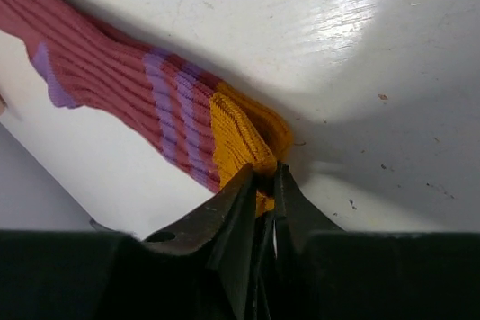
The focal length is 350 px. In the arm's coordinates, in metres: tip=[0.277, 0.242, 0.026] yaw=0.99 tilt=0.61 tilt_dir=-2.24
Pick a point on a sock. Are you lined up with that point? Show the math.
Sock: at (211, 130)
Where the gripper would land if it went straight down: (265, 172)
Error right in the image ≈ -0.032 m
Error up in the image ≈ 0.004 m
Image right, in the arm's axes = (cos(yaw), sin(yaw)) = (cos(0.99), sin(0.99)) = (0.549, 0.836)
Image up, in the arm's axes = (-sin(yaw), cos(yaw)) = (-0.836, 0.549)
Move = error right × image right + error up × image up = -0.032 × (0.549, 0.836) + 0.004 × (-0.836, 0.549) = (-0.021, -0.025) m
Target = tip + move = (0.277, 0.242) + (-0.021, -0.025) = (0.256, 0.217) m
Distance to move = √((-0.021)² + (-0.025)²) = 0.033 m
Lined up (within 0.02 m)? 0.033 ≥ 0.02, so no
